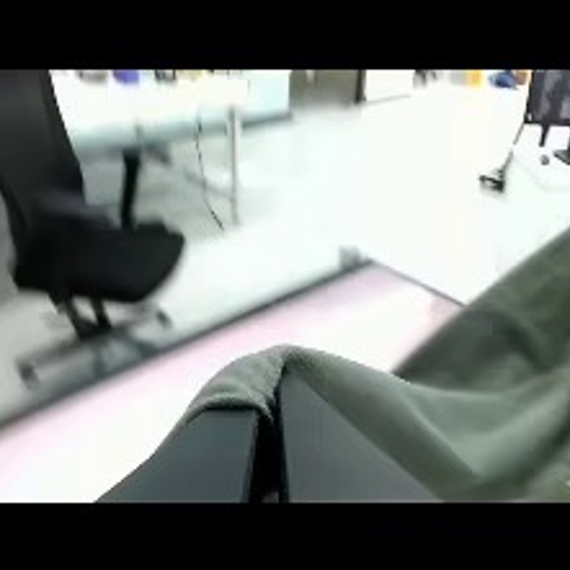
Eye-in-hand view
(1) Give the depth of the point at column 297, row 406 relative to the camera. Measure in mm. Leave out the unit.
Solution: 143
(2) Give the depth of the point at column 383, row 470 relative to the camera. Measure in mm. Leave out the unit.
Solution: 115
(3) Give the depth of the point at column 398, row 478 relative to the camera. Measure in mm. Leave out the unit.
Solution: 113
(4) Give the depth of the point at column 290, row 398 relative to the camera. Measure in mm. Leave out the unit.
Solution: 146
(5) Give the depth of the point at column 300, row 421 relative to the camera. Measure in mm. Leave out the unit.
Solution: 135
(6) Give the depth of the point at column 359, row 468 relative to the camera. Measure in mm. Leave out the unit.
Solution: 116
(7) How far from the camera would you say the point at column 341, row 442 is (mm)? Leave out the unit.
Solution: 126
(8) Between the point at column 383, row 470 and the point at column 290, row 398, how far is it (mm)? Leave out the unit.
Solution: 36
